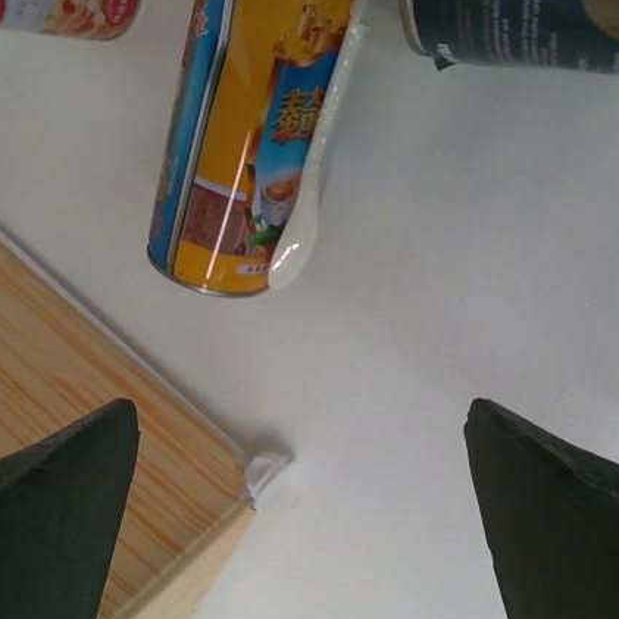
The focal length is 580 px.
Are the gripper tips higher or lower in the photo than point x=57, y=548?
Higher.
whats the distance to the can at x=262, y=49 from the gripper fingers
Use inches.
5.5 in.
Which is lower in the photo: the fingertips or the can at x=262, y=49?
The fingertips.
